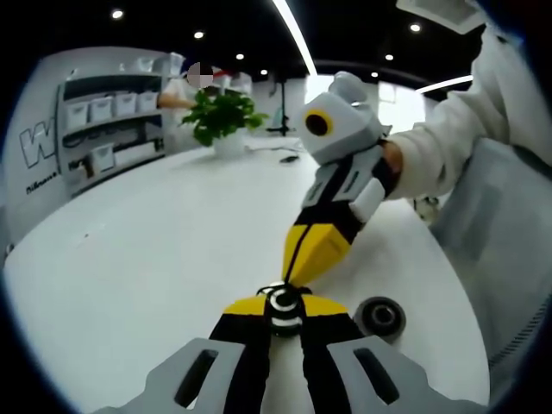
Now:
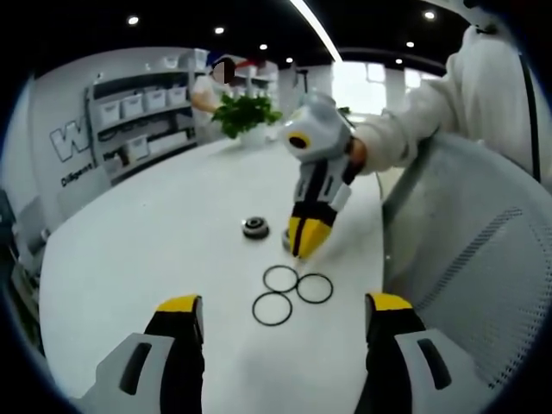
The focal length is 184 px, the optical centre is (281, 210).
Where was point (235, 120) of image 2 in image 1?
[211, 122]
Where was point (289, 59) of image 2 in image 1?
[263, 71]
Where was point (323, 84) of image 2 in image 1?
[296, 97]
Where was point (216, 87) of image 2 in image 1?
[188, 91]
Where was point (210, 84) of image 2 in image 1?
[182, 87]
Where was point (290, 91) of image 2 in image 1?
[264, 103]
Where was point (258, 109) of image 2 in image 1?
[239, 110]
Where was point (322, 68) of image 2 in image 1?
[295, 81]
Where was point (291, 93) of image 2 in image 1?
[265, 104]
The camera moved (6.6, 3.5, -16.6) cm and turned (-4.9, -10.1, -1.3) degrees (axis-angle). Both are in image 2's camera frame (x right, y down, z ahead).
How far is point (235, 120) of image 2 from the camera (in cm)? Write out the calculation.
Match in image 1: (211, 122)
Lens distortion: too large to triangulate
Depth ≈ 79.2 cm
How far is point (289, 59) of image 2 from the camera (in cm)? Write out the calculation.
Match in image 1: (263, 71)
Lens distortion: too large to triangulate
Depth ≈ 405.8 cm
